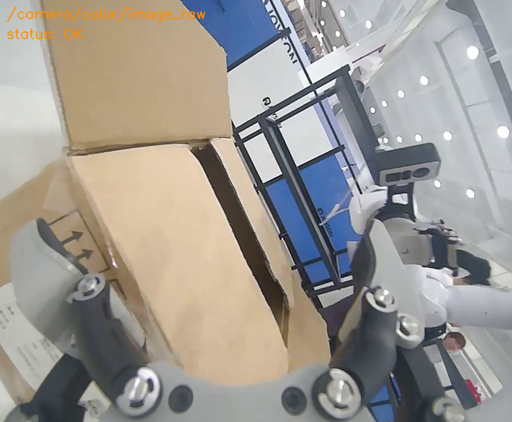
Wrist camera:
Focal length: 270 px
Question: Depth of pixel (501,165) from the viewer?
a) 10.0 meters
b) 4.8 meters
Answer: b)

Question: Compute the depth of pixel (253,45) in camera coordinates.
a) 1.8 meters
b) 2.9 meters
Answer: b)

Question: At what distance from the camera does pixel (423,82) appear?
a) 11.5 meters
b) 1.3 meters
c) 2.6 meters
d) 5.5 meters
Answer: d)

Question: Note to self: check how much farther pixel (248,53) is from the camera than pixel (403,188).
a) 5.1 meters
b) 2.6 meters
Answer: b)

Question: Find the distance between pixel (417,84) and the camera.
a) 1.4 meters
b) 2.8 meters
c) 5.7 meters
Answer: c)

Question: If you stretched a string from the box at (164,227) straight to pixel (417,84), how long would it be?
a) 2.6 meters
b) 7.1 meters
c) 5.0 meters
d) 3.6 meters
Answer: b)

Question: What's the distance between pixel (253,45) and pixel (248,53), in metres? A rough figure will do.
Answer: 0.1 meters

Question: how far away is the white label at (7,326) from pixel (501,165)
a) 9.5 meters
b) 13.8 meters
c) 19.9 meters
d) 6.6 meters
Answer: d)

